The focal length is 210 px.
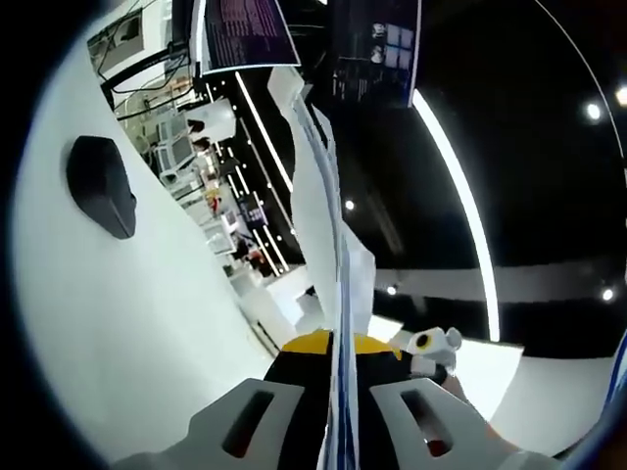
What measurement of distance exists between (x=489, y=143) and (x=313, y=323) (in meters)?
5.398

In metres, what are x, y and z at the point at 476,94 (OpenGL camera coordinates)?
(1.339, 1.307, -1.211)

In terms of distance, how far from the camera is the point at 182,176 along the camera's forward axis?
213.0 cm

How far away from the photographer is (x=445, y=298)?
2.607m

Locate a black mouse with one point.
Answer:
[98, 186]

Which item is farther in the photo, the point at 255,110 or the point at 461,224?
the point at 255,110

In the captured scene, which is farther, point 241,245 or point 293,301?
point 241,245

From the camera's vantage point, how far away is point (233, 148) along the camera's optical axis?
597.5 cm

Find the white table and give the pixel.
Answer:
[146, 324]

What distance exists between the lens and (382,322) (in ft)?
12.980

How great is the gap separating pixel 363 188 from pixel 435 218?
119.9 centimetres

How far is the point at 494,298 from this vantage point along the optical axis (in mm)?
1516

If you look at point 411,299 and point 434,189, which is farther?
point 411,299

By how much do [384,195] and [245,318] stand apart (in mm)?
2509

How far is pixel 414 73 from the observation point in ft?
1.739

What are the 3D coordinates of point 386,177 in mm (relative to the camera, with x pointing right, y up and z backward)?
(730, 776, -2640)

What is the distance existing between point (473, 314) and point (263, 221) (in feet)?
11.640

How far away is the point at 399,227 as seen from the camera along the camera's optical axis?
2.835 metres

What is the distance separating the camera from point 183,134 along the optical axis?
218.7 cm
